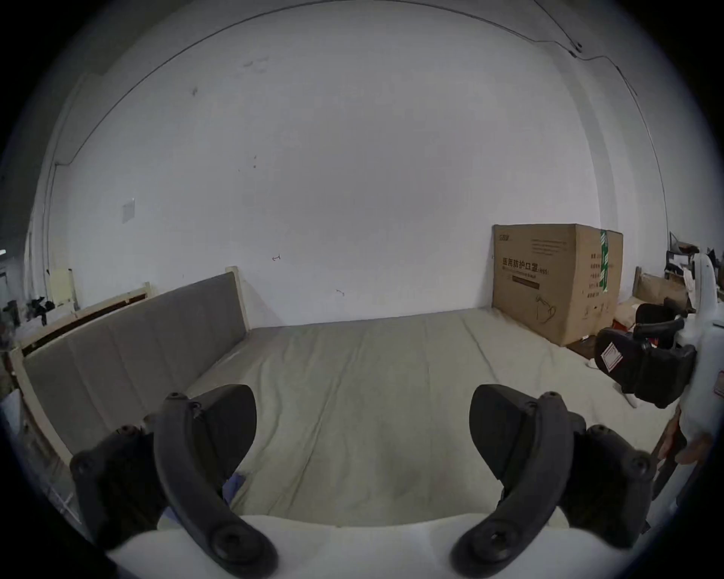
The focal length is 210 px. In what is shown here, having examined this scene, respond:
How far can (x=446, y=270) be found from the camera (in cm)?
113.4

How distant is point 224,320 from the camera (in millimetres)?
909

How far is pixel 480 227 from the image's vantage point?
42.45 inches

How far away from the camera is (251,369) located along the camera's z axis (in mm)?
721

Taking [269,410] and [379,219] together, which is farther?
[379,219]

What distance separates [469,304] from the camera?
3.886 ft

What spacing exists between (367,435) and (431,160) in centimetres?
123.3

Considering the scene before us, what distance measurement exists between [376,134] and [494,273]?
1.05 meters

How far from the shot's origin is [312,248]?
1.10 m

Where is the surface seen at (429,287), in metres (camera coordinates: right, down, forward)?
(0.374, -0.019, 1.156)

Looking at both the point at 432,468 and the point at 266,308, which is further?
the point at 266,308

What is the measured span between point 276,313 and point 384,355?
27.78 inches

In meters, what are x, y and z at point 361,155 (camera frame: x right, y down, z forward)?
(-0.003, -0.704, 0.982)

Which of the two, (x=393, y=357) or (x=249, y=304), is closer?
(x=393, y=357)

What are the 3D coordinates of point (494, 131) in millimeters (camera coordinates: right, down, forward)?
(817, -980, 915)

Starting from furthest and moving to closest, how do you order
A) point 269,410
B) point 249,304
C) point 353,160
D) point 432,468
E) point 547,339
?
point 249,304, point 353,160, point 547,339, point 269,410, point 432,468

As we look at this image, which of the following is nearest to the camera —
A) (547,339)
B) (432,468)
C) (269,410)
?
(432,468)

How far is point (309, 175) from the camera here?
3.290 feet

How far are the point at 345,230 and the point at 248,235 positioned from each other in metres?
0.55

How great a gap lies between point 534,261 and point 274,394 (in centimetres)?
118.3

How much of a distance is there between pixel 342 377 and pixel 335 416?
0.18m

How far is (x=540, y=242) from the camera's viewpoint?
729 mm

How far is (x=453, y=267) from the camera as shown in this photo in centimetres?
113.1
